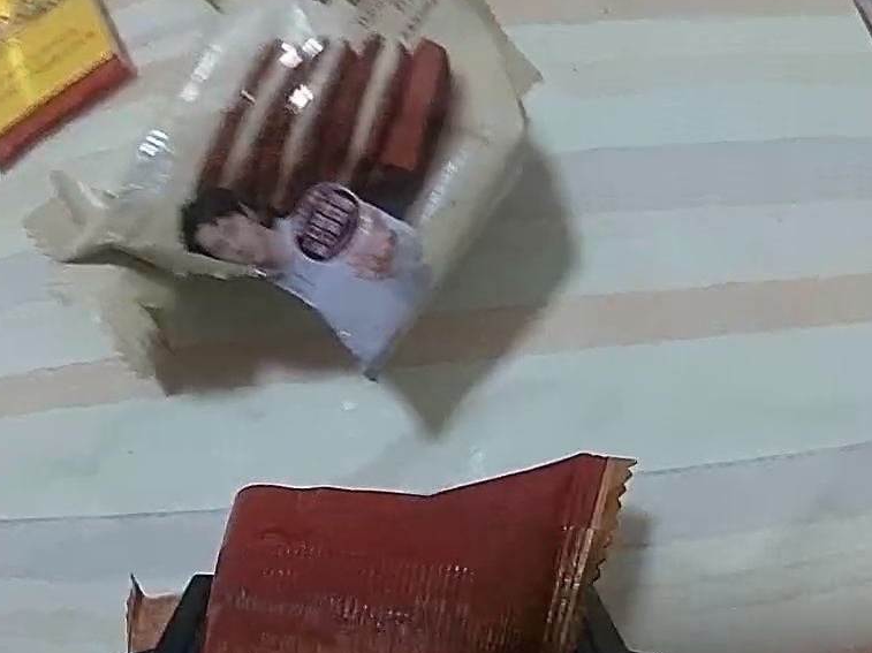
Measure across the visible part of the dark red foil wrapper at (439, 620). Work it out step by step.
Actual span ≈ 5.2 cm
Opposite edges: (216, 565), (570, 652)
Apparent span = √((570 - 216)² + (652 - 565)²) = 365 px
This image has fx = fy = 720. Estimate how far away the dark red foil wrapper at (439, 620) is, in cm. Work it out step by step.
Distance = focal length × actual span / apparent span = 720 × 5.2 / 365 = 10.3 cm
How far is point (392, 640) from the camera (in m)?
0.093
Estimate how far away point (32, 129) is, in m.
0.195
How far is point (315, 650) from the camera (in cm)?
9.4
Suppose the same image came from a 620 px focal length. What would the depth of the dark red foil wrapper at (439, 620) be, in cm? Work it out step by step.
Distance = focal length × actual span / apparent span = 620 × 5.2 / 365 = 8.8 cm
